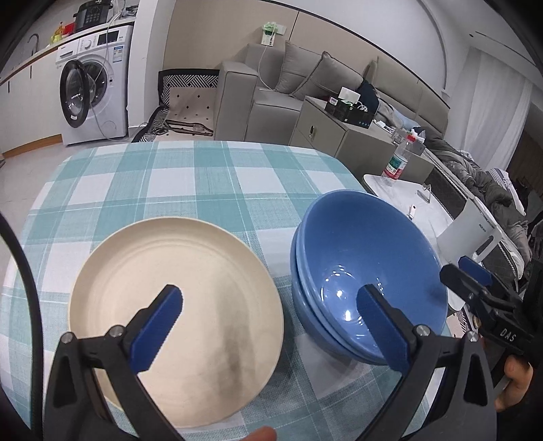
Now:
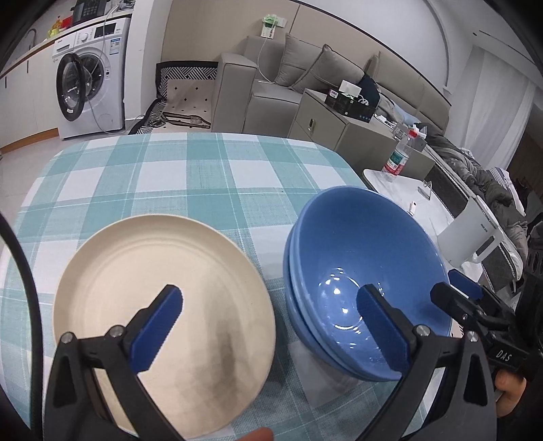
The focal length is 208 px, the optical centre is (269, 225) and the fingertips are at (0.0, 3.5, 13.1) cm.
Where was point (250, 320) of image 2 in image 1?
[258, 316]
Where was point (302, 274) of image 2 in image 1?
[309, 271]
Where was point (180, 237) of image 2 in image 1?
[191, 238]
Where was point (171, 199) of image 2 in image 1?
[181, 204]
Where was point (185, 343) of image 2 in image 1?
[195, 339]
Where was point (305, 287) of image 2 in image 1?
[313, 282]
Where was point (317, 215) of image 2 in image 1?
[319, 217]
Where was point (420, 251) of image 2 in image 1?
[419, 253]
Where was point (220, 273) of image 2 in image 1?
[230, 271]
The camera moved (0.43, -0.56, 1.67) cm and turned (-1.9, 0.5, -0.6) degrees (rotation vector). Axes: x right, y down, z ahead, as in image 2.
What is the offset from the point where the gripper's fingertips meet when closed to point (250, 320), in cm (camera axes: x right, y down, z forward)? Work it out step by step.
Same point in image 1: (258, 316)
Lens distortion: too large to triangulate
Estimated depth ≈ 16.5 cm
Right of the camera ≈ -1.6 cm
Down from the camera ≈ 8.2 cm
From the fingertips = (right, down, depth) - fingertips = (-1.6, 8.2, 16.5) - (0.0, 3.5, 13.1) = (-1.6, 4.7, 3.4) cm
Would the fingertips close on that exact spot? no
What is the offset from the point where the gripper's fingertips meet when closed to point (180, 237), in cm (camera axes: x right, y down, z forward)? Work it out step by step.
Same point in image 1: (191, 238)
Lens distortion: too large to triangulate
Estimated depth ≈ 19.4 cm
Right of the camera ≈ -8.9 cm
Down from the camera ≈ 1.2 cm
From the fingertips = (right, down, depth) - fingertips = (-8.9, 1.2, 19.4) - (0.0, 3.5, 13.1) = (-8.9, -2.3, 6.3) cm
Would the fingertips close on that exact spot? no
